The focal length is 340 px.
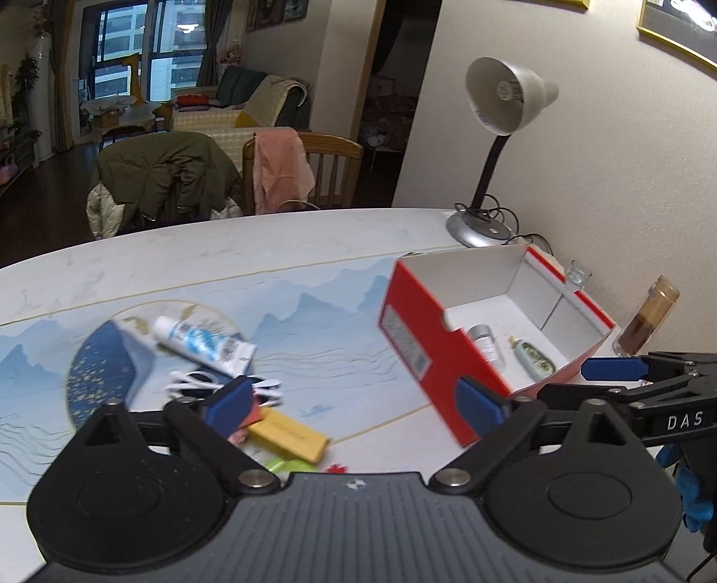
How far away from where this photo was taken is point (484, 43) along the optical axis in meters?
0.79

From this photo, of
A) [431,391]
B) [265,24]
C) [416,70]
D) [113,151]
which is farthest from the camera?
[416,70]

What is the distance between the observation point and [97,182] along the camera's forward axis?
2.940ft

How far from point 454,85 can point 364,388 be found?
107.2 cm

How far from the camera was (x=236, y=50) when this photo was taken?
338.3 cm

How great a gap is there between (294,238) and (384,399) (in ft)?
1.17

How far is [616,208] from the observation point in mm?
615

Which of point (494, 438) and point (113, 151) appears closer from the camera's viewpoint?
point (494, 438)

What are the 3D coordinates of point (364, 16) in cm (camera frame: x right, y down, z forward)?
(6.3, -181.2, 158.9)

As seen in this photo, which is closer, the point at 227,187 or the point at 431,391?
the point at 431,391

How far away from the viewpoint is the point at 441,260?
447 mm

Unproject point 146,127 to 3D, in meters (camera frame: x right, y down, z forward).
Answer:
(-1.990, -1.644, 2.439)

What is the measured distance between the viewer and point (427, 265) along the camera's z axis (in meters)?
0.44

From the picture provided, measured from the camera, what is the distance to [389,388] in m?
0.40

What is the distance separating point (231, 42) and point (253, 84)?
1.89 meters

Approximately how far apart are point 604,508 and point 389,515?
42mm

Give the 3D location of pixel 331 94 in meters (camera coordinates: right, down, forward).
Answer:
(-0.155, -1.334, 1.902)

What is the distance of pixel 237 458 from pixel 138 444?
26mm

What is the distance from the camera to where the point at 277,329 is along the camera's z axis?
0.43 metres

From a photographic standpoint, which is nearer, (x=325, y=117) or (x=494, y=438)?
(x=494, y=438)

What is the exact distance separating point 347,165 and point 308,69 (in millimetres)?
1213

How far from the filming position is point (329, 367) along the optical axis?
1.330ft

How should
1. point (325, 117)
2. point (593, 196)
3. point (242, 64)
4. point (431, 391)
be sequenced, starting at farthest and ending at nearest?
1. point (242, 64)
2. point (325, 117)
3. point (593, 196)
4. point (431, 391)
